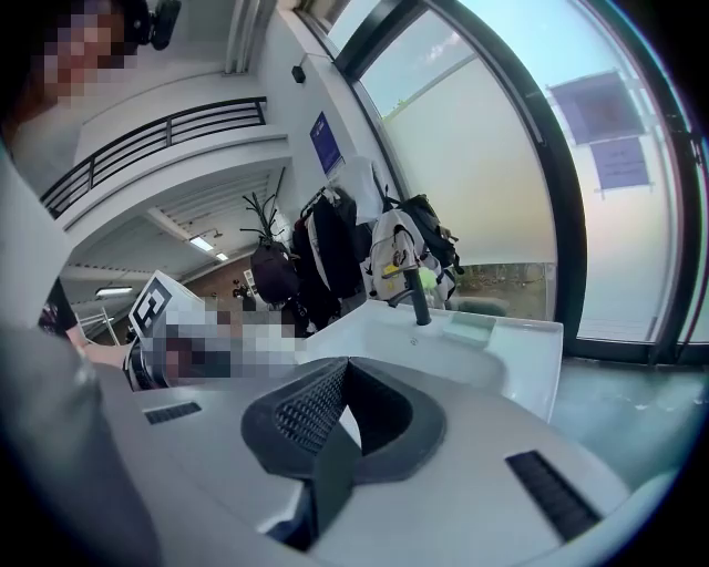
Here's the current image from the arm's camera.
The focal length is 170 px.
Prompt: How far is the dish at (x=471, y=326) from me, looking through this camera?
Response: 36.3cm

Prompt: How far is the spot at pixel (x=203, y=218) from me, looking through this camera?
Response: 240.9cm

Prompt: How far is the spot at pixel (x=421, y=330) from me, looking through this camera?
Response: 44.8cm

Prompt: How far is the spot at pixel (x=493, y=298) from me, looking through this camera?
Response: 112.4cm

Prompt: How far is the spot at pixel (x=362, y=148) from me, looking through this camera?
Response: 100.5cm

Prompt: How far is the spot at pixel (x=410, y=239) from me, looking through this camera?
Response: 69.2cm

